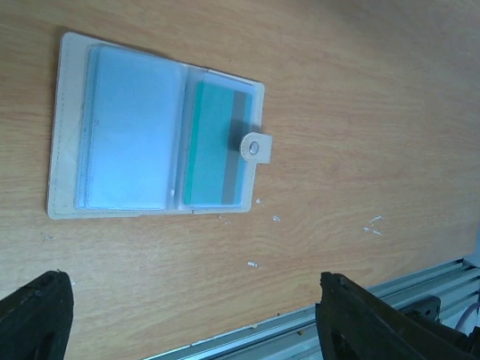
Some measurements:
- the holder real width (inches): 5
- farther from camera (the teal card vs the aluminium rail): aluminium rail
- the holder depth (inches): 8
